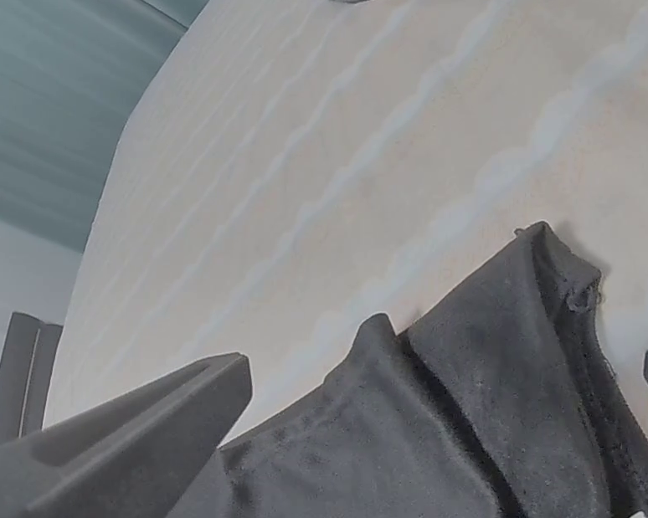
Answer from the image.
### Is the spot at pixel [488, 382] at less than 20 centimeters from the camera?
yes

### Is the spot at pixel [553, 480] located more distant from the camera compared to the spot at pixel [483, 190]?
no

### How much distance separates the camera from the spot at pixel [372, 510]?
approximately 15.5 centimeters

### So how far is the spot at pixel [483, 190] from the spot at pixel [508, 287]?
approximately 4.7 centimeters

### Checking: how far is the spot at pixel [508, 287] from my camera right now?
approximately 13.0 centimeters

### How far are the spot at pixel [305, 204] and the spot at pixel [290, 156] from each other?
approximately 5.6 centimeters

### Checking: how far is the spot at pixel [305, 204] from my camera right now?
approximately 26.5 centimeters

